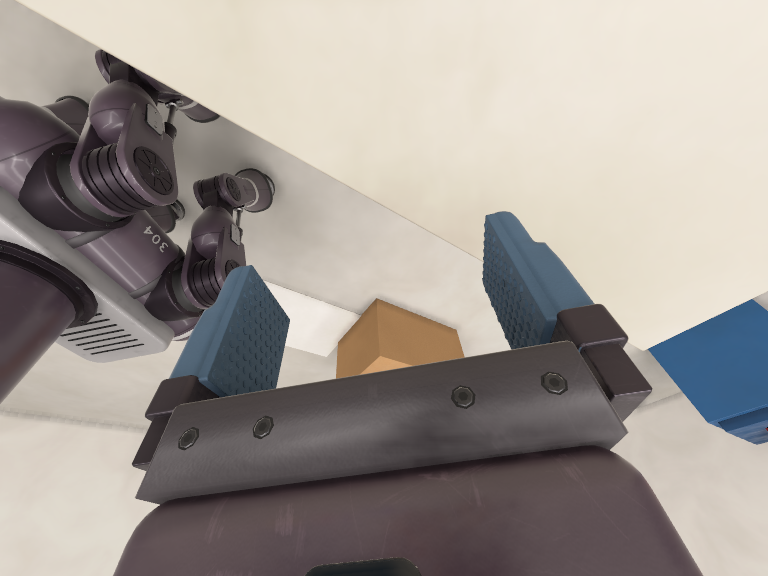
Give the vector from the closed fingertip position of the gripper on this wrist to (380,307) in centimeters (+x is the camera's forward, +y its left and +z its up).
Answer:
(124.5, 1.2, -9.7)

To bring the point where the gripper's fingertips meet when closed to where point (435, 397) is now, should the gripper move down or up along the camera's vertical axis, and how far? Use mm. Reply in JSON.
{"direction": "down", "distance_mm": 29}

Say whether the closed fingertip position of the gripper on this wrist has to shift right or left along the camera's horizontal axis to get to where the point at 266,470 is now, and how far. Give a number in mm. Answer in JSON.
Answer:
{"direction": "left", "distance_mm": 19}

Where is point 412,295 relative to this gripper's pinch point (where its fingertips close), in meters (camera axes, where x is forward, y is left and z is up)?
(1.279, -0.140, -0.042)

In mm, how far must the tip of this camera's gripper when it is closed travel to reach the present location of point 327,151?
85

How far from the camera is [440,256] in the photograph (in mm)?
1252

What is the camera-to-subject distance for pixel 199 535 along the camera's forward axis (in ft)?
0.171

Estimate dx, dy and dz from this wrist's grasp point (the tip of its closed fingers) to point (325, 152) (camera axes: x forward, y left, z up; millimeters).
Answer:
(38, 29, 71)

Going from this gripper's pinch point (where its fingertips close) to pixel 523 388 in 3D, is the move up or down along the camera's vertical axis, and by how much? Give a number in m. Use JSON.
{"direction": "down", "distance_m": 0.026}

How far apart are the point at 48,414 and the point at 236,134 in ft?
8.295

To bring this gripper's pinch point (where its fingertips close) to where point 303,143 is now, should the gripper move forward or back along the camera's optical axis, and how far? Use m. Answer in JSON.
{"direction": "forward", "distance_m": 0.034}

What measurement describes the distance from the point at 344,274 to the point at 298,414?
123.7cm

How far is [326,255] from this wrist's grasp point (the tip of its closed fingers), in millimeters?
1111

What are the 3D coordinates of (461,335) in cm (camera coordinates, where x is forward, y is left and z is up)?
(166.7, -43.5, -26.7)

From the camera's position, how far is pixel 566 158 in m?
0.180

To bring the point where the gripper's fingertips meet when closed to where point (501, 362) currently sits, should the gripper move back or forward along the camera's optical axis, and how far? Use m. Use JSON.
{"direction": "back", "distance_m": 0.068}

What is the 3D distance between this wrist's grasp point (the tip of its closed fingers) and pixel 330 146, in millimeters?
86

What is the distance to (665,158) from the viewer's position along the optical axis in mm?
184

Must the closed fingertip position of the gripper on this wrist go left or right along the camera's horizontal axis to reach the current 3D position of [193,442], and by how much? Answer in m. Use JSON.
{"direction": "left", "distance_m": 0.038}

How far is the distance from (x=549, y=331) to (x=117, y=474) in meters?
2.993
